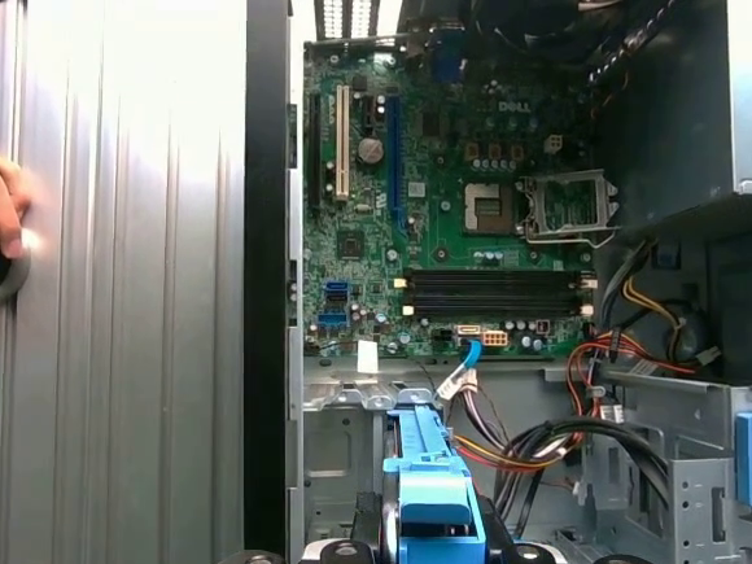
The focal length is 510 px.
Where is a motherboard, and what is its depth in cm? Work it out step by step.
Location: (457, 206)
Opposite edges: (457, 352), (461, 68)
Size in pixels = √((461 - 457)² + (352 - 68)²) = 284 px
Actual size ≈ 22.9 cm
Depth = focal length × actual size / size in pixels = 510 × 22.9 / 284 = 41.1 cm
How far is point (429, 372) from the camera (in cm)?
41.2
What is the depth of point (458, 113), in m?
0.412
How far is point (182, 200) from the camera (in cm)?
40.8
